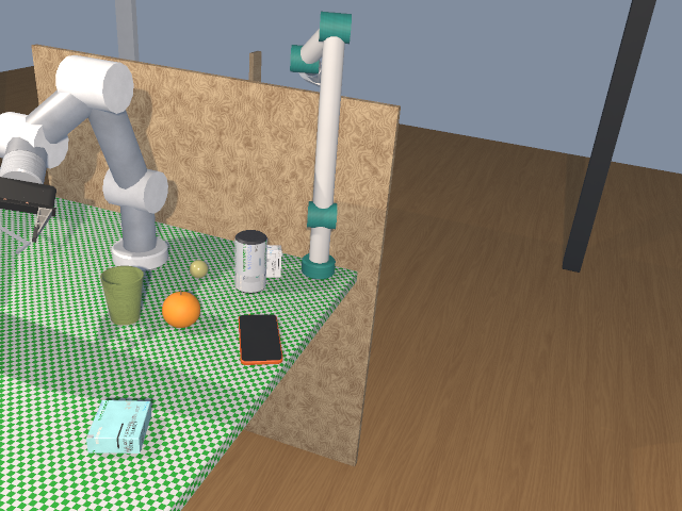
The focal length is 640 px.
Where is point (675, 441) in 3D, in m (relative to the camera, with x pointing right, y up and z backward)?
(1.139, -0.634, -2.176)

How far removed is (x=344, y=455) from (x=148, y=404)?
3.550 ft

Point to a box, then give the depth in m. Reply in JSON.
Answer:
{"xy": [119, 427], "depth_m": 0.936}

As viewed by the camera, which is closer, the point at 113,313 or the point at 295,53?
the point at 113,313

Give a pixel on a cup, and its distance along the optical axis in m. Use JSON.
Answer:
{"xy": [123, 295], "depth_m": 1.180}

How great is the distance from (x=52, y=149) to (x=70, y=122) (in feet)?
0.230

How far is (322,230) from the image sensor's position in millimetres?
1397

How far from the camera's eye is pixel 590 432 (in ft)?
7.155

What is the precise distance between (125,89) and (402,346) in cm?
164.8

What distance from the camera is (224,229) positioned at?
1.772 meters

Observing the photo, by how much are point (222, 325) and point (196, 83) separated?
2.280 ft

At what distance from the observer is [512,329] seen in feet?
8.969

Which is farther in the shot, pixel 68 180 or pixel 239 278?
pixel 68 180

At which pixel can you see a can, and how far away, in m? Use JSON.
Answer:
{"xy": [250, 261], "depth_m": 1.321}

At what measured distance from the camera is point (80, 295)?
1300 millimetres

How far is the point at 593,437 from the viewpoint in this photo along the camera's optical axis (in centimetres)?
216.2

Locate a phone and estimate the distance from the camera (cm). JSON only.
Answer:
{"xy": [259, 340], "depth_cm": 119.6}

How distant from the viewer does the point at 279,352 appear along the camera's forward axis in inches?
45.87

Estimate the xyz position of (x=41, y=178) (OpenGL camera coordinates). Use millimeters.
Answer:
(-536, 138, -1151)

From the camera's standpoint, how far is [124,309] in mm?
1198

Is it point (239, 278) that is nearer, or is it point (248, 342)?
point (248, 342)
